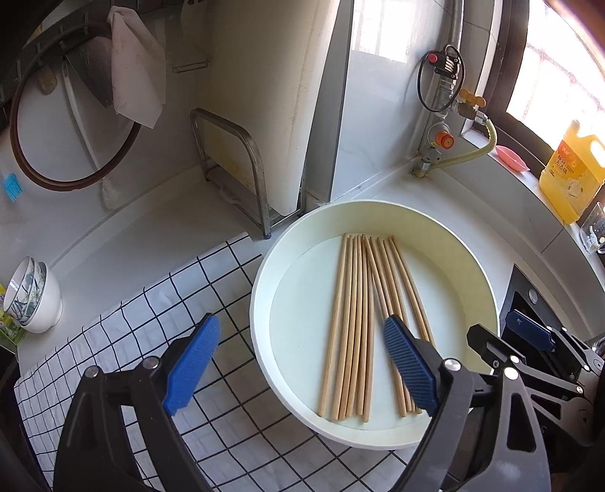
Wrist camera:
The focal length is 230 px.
### How far does the camera sit from the spot at (161,379), in centimetres?
Roughly 6.2 centimetres

### does the spot at (398,127) sit closer to the lens than the spot at (368,379) does
Return a boolean.
False

### Would the spot at (295,342) be more than 10 centimetres from the camera in this shot? Return a boolean.
True

### Need depth of the spot at (253,427) from the camera. I need it in centimetres.
Roughly 20.1 centimetres

